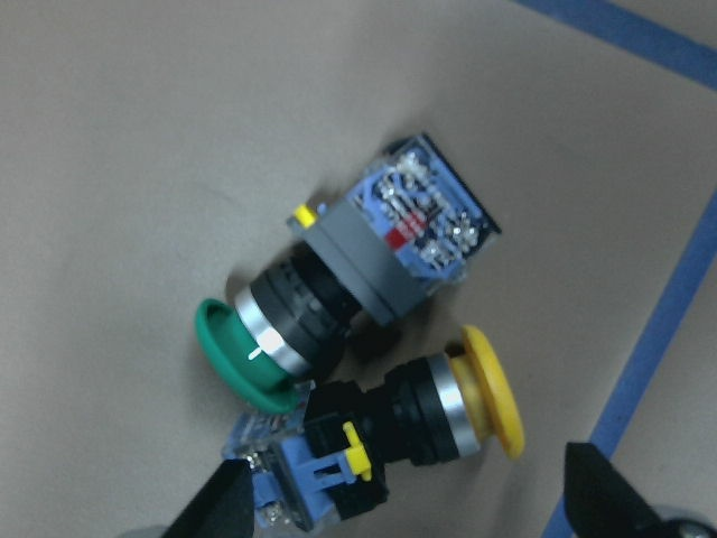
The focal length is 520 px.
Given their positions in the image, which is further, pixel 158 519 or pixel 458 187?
pixel 158 519

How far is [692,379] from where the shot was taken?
17.2 centimetres

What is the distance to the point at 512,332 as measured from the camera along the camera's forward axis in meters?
0.168

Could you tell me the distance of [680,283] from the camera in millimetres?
166

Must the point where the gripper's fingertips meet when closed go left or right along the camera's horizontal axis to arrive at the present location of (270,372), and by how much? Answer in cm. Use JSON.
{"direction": "left", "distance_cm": 3.7}

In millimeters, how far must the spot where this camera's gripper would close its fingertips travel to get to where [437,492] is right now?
29

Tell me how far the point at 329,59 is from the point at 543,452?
0.144 metres

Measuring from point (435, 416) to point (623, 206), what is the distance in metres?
0.088

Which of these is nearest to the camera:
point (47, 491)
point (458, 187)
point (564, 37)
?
point (458, 187)

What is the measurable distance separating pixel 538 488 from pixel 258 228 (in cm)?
12.9

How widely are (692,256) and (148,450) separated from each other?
0.616 feet

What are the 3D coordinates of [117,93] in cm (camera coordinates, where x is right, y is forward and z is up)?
(-7.2, 15.4, 5.3)

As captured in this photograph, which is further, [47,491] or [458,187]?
[47,491]

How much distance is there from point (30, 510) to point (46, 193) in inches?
4.28

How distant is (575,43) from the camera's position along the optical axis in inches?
6.01

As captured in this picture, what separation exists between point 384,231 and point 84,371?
11.1 centimetres

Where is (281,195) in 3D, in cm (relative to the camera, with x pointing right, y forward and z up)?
(-2.5, 16.0, 2.3)

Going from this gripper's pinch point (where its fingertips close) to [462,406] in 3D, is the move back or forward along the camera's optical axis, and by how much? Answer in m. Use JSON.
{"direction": "back", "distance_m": 0.020}

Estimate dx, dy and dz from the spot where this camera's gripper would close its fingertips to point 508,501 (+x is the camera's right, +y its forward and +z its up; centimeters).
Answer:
(3.8, 1.9, -2.2)

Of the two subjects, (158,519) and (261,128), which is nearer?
(261,128)

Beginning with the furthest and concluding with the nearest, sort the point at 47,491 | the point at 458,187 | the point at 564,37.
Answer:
1. the point at 47,491
2. the point at 564,37
3. the point at 458,187

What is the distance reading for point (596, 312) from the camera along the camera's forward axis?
0.548ft

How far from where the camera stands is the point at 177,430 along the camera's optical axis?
0.173 meters

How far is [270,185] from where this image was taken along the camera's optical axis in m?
0.159

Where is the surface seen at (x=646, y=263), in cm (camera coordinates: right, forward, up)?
(9.0, 16.4, 0.2)

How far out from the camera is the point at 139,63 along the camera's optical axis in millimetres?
152

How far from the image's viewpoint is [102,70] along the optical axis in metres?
0.153
